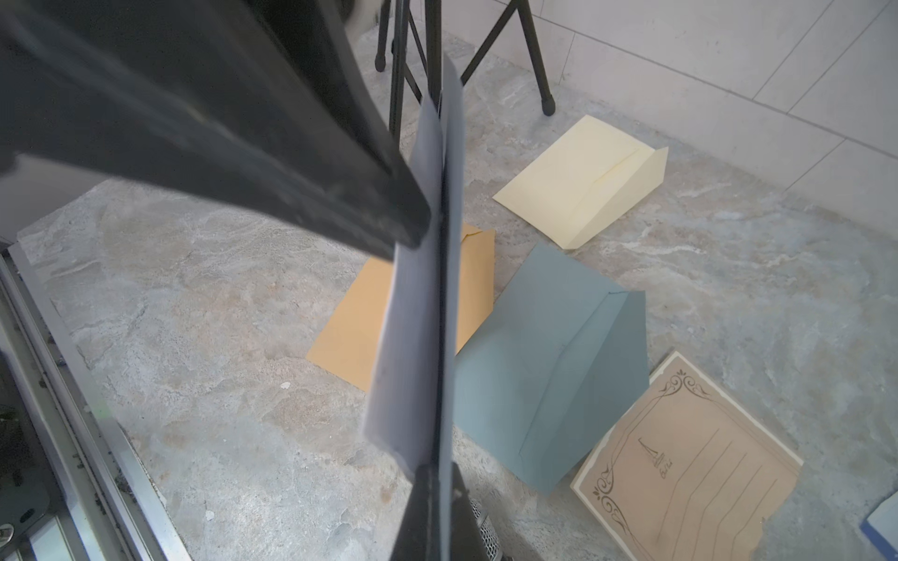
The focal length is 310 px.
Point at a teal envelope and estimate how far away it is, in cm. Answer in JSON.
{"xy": [549, 369], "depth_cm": 31.3}
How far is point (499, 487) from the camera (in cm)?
27.0
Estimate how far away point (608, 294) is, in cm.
34.8
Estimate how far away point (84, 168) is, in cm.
6.0
